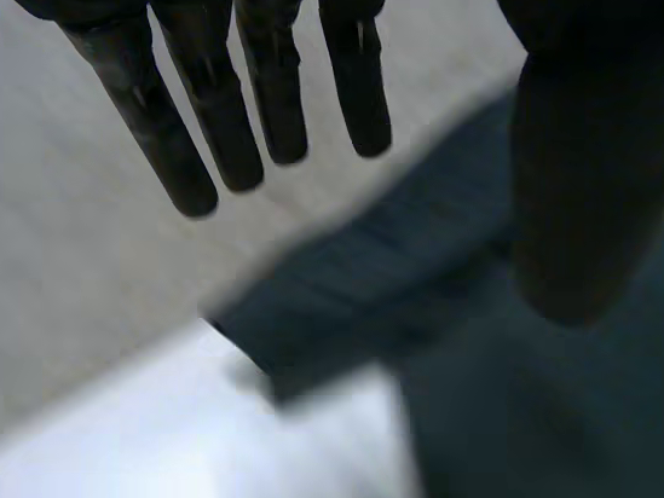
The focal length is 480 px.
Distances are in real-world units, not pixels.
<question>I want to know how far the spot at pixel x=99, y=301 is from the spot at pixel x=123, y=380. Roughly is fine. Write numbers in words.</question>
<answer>Ten centimetres</answer>
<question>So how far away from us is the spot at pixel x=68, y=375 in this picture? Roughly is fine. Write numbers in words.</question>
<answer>Fifty-nine centimetres</answer>
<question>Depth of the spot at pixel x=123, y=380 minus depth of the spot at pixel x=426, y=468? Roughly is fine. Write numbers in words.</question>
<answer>Thirty-five centimetres</answer>
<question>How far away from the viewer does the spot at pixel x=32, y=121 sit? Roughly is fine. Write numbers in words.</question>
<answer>Fifty-five centimetres</answer>
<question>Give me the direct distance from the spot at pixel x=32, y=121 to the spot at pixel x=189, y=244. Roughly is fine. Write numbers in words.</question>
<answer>Twenty-two centimetres</answer>
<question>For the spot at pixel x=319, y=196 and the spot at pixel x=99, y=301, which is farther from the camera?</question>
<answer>The spot at pixel x=319, y=196</answer>
